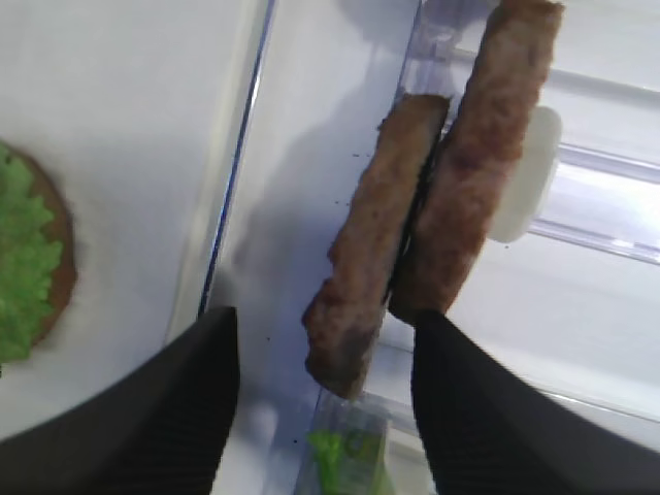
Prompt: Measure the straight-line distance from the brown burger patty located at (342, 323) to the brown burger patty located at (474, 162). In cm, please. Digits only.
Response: 4.3

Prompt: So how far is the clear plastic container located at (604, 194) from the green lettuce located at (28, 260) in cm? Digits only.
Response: 22.2

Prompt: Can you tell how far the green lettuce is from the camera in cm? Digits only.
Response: 20.1

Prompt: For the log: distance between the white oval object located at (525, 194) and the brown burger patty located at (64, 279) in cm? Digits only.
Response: 18.1

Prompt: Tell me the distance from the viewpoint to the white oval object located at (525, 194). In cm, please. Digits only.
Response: 13.4

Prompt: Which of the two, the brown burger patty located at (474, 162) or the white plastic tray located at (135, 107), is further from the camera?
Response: white plastic tray

